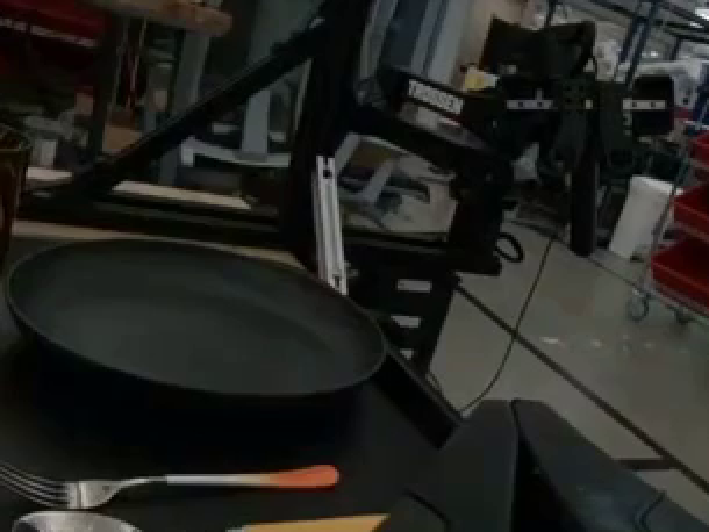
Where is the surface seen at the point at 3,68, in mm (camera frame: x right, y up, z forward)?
(-1411, 797, 3316)

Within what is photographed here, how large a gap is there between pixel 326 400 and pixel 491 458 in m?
0.400

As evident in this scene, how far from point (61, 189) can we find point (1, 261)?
225mm

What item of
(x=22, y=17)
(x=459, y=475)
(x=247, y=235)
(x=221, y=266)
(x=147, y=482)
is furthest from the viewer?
(x=22, y=17)

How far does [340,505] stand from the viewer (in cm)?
40.8

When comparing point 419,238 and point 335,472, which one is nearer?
point 335,472

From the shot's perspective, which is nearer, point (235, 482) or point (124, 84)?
point (235, 482)

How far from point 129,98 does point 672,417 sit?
8.671 feet

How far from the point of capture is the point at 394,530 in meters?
0.066

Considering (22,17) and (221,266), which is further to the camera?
(22,17)

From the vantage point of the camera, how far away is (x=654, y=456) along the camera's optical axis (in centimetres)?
219.9

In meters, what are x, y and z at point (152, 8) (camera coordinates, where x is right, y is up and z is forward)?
(-0.577, 0.747, 2.329)

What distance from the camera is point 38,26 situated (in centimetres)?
324.7

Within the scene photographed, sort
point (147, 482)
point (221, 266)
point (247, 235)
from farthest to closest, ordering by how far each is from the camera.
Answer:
point (247, 235), point (221, 266), point (147, 482)

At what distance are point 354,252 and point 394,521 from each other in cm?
78.6

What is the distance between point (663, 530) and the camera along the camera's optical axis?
64mm

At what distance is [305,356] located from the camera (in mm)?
573

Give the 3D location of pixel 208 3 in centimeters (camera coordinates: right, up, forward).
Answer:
(-45.2, 82.8, 251.7)

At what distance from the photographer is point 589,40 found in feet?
2.483

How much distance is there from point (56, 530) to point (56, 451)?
0.066m

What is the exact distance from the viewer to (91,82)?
11.314 ft

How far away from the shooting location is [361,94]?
818 millimetres

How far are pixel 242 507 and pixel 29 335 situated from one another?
17.0 centimetres
